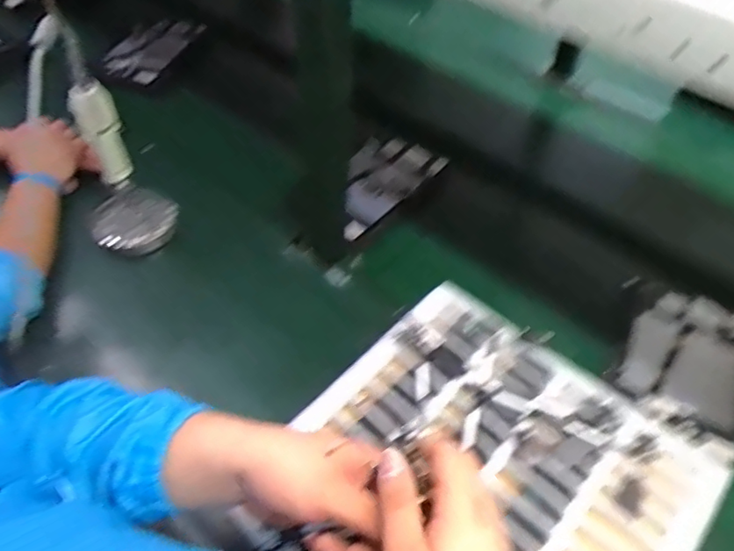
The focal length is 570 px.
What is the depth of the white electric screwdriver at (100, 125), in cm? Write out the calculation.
Edge pixels: (77, 83), (123, 181)
Actual size parallel to the image plane ≈ 14.4 cm
Size in the image = √((123 − 77)² + (181 − 83)²) = 108 px
Distance from the camera = focal length × actual size ÷ size in the image = 570 × 14.4 ÷ 108 = 76.0 cm
